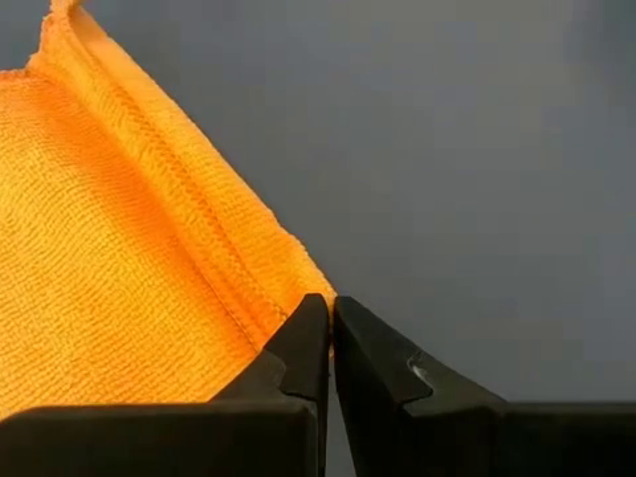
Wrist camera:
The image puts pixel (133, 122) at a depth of 0.13 m.
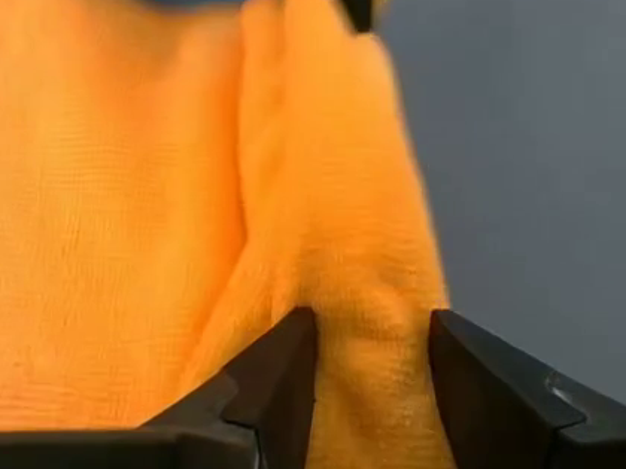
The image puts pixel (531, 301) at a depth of 0.15 m.
